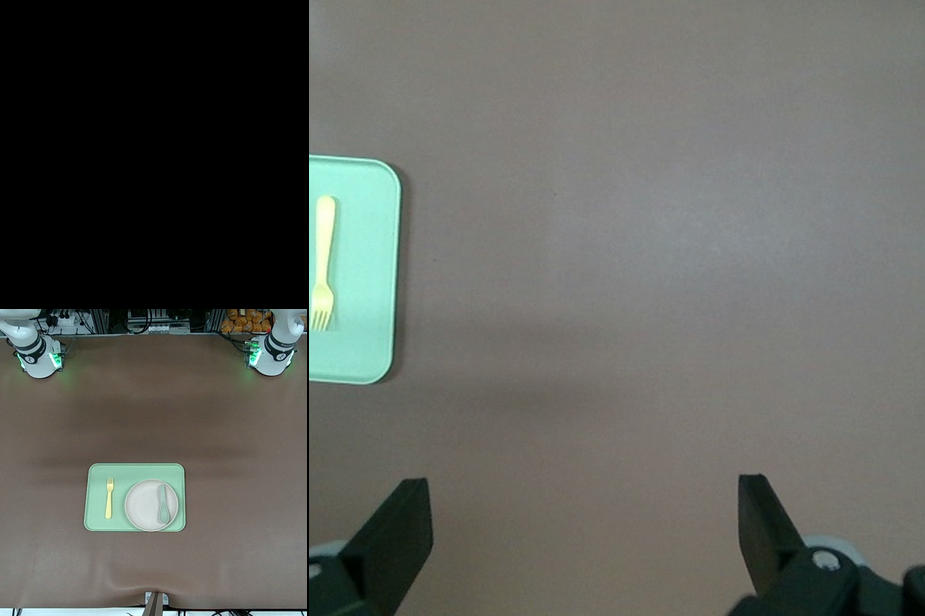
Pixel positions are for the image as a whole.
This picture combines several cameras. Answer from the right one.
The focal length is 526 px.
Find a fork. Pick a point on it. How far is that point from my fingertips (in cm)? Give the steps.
Where the fingertips would meet: at (585, 484), depth ≈ 16.4 cm
Fork: at (323, 264), depth ≈ 61.7 cm
Ahead = object depth − fingertip depth = 61.7 − 16.4 = 45.3 cm
Right of the fingertips ≈ -34.1 cm
Down from the fingertips ≈ -9.4 cm
Straight-line distance = √(ahead² + right² + down²) = √(45.3² + (-34.1)² + (-9.4)²) = 57.5 cm
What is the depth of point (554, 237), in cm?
62.2
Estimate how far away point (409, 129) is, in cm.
61.4
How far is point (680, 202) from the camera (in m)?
0.621
